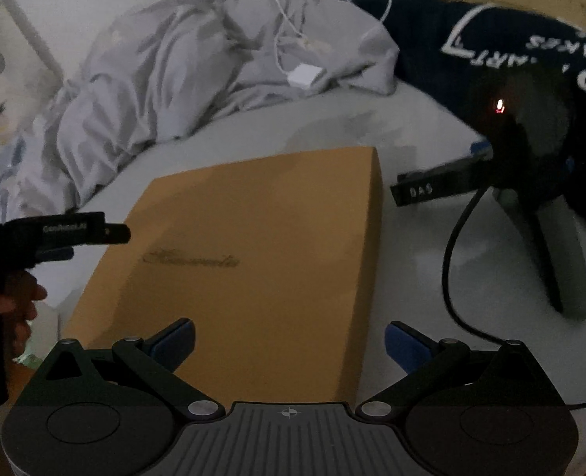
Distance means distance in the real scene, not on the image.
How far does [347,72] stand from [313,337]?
0.45 meters

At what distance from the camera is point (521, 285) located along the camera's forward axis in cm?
17.1

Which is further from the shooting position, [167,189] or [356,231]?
[167,189]

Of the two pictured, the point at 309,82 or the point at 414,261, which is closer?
the point at 414,261

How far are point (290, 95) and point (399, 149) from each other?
265 mm

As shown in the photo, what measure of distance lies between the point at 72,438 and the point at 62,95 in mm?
1112

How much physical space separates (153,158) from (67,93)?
1.959 feet

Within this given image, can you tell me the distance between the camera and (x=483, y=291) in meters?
0.18

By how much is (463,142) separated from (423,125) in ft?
0.20

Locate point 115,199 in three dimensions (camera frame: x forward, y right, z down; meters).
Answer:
(0.485, -0.332, -0.076)

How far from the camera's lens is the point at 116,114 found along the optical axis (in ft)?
1.73

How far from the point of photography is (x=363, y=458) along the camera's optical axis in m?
0.04

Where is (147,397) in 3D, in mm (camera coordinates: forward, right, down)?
(55, -34, 36)

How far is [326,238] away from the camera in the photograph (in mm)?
200

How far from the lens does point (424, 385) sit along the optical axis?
63 mm

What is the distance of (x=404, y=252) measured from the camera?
22.5 cm

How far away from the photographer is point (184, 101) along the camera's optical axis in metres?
0.50

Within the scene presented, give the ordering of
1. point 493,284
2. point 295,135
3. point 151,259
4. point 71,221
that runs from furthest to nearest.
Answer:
point 295,135 → point 151,259 → point 493,284 → point 71,221

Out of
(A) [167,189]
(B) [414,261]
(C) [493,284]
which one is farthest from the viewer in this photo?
(A) [167,189]

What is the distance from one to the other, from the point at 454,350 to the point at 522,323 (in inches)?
5.29

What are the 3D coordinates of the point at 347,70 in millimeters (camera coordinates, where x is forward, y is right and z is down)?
(441, 91, -286)

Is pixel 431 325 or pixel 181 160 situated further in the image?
pixel 181 160

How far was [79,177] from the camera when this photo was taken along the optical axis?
53.1 cm
